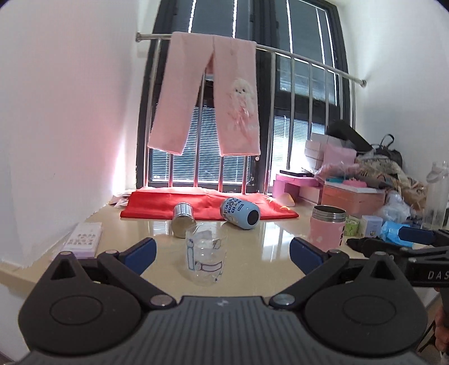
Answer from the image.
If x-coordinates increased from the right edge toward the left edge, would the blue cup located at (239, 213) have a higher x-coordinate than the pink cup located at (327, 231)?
Yes.

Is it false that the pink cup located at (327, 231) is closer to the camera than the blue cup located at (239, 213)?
No.

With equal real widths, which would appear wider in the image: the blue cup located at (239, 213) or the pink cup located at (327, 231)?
The pink cup.

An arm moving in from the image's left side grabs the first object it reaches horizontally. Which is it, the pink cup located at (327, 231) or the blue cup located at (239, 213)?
The blue cup.

